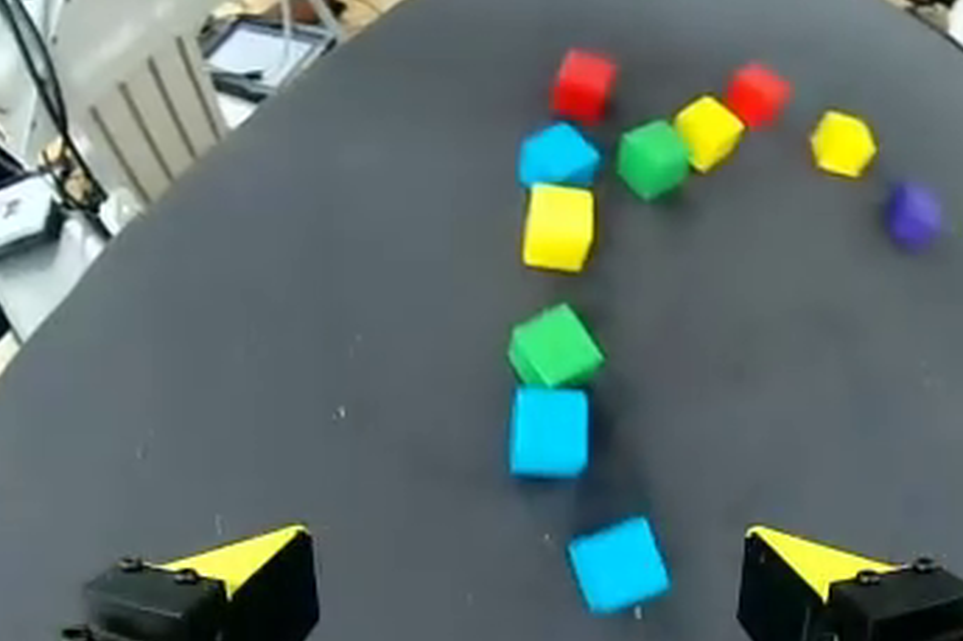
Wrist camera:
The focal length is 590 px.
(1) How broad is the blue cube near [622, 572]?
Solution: 1.4 inches
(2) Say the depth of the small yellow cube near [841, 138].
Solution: 14.2 inches
